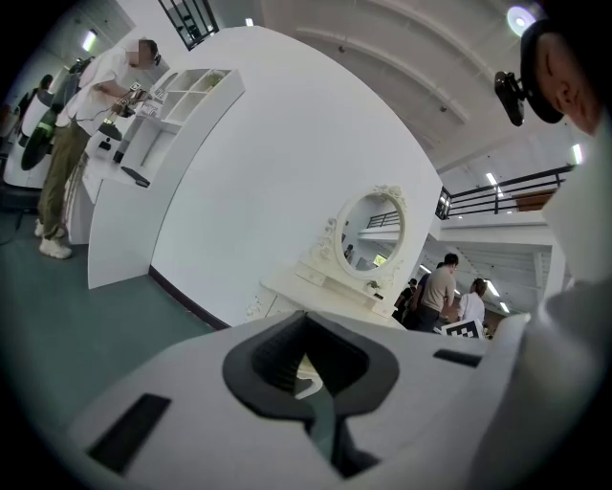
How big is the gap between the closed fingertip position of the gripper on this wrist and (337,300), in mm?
710

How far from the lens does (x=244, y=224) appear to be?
0.918 metres

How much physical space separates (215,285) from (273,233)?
0.579 m

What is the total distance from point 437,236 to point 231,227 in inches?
156.72

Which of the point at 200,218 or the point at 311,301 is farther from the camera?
the point at 200,218

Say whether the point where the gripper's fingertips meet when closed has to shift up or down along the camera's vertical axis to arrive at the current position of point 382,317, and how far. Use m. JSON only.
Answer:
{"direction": "down", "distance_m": 0.453}

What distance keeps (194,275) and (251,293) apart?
0.478 m

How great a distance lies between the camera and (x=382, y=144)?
36.67 inches

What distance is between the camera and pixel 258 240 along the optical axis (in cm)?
92.4

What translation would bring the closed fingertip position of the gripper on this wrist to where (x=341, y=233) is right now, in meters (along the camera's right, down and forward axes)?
(0.240, -0.106, 0.805)

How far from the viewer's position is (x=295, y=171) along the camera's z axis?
0.915 m

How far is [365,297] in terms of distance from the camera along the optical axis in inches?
35.04

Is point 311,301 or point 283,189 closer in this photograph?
point 311,301

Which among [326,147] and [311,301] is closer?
[311,301]

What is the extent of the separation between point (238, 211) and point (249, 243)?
228mm

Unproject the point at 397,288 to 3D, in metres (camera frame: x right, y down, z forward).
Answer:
(0.716, 0.364, 0.956)

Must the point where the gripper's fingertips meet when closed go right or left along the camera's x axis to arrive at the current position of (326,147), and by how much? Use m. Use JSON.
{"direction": "right", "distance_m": 0.155}

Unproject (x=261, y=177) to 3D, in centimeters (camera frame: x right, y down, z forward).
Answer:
(-28.8, -43.4, 91.1)

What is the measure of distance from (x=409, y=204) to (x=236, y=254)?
1.333 m

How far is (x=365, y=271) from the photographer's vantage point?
36.70 inches

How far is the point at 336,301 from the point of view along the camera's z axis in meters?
0.711

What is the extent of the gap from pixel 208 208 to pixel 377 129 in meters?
1.454

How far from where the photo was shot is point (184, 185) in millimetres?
898

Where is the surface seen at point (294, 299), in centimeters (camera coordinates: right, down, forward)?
(-3.6, 21.4, 50.6)

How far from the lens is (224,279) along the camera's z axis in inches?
36.59
